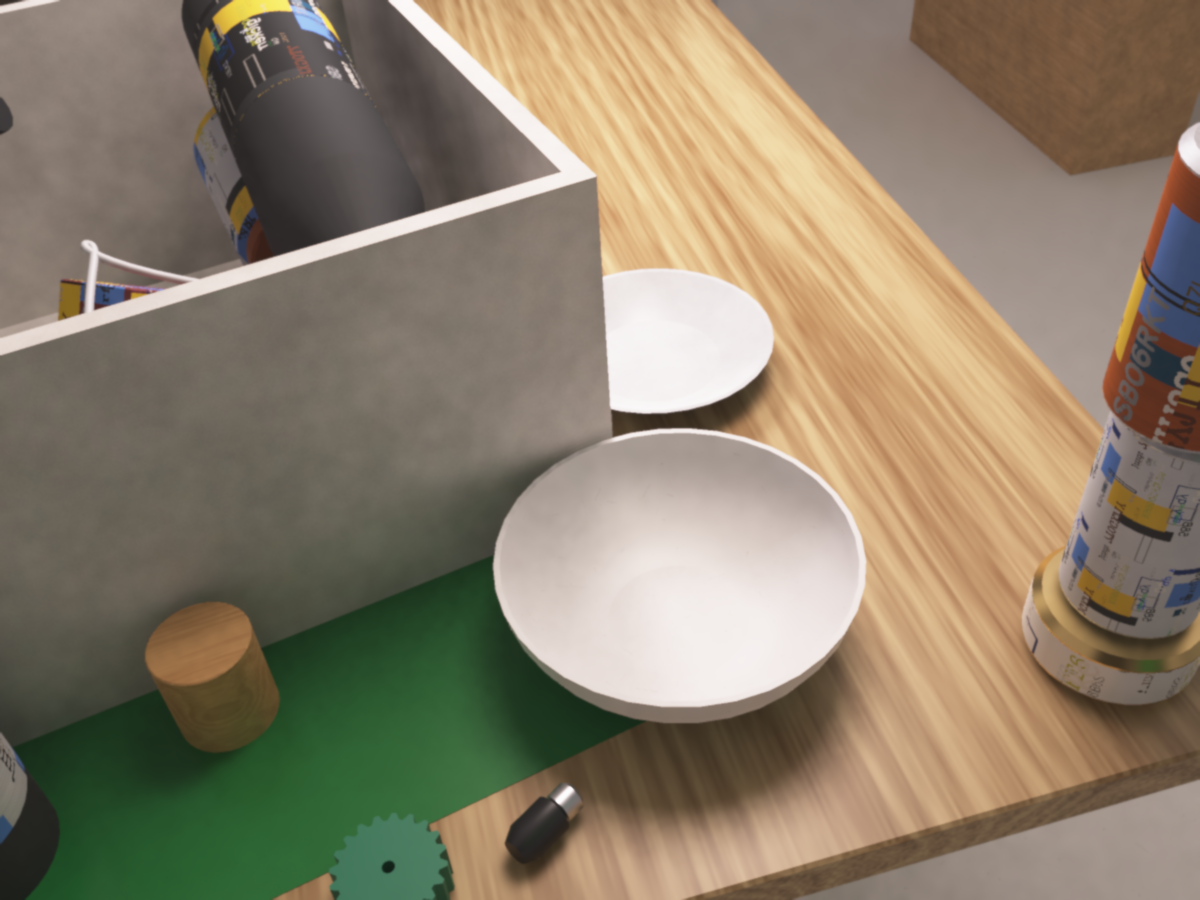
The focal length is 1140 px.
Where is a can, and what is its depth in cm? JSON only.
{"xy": [1136, 538], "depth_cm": 50.7}
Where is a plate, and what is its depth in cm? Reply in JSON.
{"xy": [680, 339], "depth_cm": 79.2}
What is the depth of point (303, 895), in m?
0.512
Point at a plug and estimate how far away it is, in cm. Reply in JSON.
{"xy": [543, 823], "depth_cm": 51.2}
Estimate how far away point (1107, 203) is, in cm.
257.2
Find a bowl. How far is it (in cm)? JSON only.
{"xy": [679, 574], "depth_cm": 63.4}
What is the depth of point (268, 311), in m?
0.497
